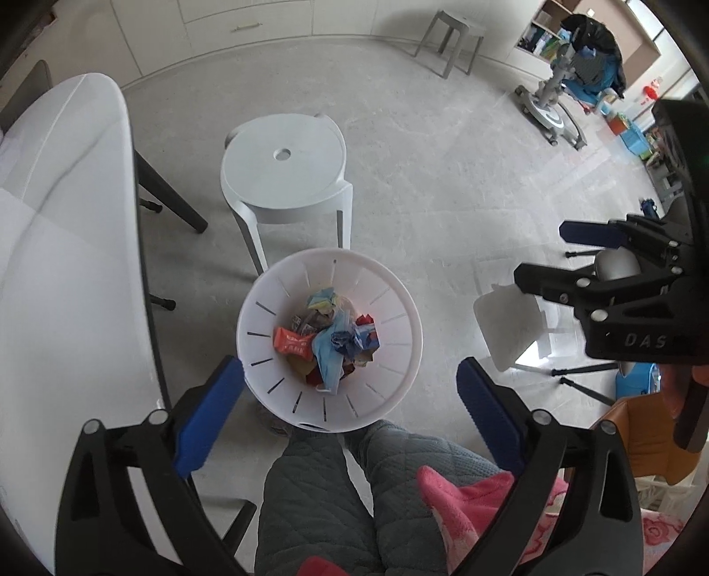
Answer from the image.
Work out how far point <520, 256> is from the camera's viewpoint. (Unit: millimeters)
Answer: approximately 1021 millimeters
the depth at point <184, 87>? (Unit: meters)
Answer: approximately 1.020 meters
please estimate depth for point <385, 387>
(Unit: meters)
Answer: approximately 0.398 meters
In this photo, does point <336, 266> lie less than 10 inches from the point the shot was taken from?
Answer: no
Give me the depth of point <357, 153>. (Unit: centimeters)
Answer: approximately 101.6 centimeters
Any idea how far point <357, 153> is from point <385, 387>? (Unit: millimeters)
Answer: approximately 935 millimeters
